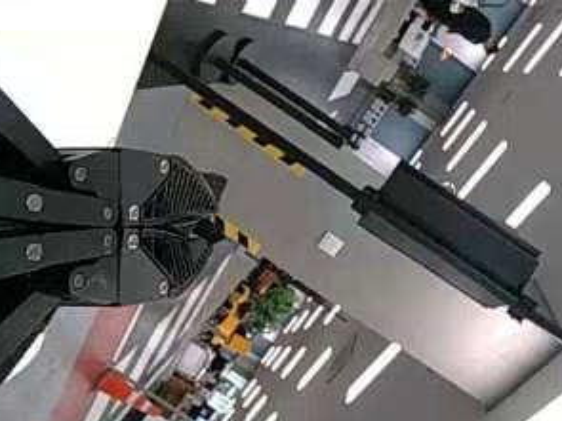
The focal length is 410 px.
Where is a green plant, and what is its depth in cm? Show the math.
Location: (271, 305)
Edge pixels: (253, 319), (289, 287)
Apparent size = sqrt((289 - 253)^2 + (319 - 287)^2) = 48 px
Real size ≈ 99.2 cm
Depth = focal length * real size / apparent size = 410 * 99.2 / 48 = 847.3 cm
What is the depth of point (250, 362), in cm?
1019.6
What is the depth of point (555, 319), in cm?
274.2
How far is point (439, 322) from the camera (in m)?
2.571
